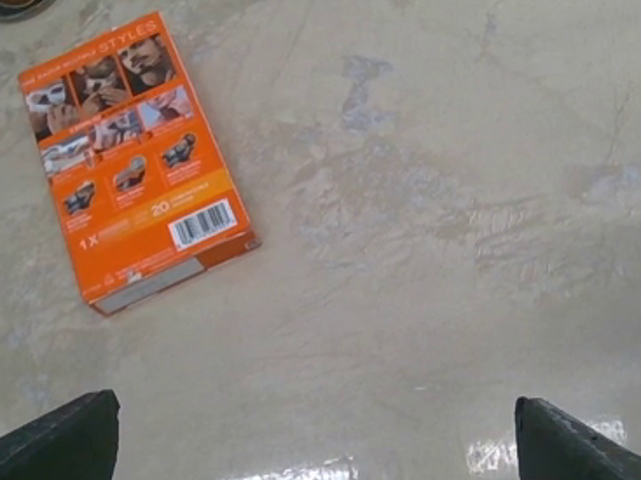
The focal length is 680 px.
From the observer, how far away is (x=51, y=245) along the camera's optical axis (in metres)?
0.416

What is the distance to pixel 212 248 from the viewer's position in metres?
0.369

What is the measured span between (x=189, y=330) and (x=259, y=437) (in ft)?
0.238

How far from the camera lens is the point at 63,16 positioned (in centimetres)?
49.9

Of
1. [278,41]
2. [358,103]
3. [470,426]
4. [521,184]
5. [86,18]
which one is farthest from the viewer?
[86,18]

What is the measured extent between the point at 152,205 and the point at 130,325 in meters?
0.068

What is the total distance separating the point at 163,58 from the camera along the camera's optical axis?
1.409ft

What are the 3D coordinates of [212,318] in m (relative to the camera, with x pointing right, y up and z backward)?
(-0.059, -0.043, -0.375)

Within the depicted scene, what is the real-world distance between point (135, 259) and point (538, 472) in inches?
11.32

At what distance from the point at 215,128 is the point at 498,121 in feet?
0.561

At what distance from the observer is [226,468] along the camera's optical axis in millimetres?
337

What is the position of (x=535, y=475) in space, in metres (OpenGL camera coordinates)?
(0.041, -0.045, -0.126)

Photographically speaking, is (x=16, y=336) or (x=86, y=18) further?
(x=86, y=18)

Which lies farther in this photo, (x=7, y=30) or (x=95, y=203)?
(x=7, y=30)

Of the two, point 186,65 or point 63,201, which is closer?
point 63,201

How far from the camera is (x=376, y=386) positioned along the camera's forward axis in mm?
341

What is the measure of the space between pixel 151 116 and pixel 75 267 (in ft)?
0.330

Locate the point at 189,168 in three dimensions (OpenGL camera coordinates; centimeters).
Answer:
(-7.3, 3.9, -39.0)

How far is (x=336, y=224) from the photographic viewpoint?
38.6 centimetres

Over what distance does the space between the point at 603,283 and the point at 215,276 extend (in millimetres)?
208

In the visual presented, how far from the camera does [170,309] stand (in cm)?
38.2

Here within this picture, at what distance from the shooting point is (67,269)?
1.332 feet

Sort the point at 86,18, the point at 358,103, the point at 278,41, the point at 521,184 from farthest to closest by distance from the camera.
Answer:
the point at 86,18 → the point at 278,41 → the point at 358,103 → the point at 521,184
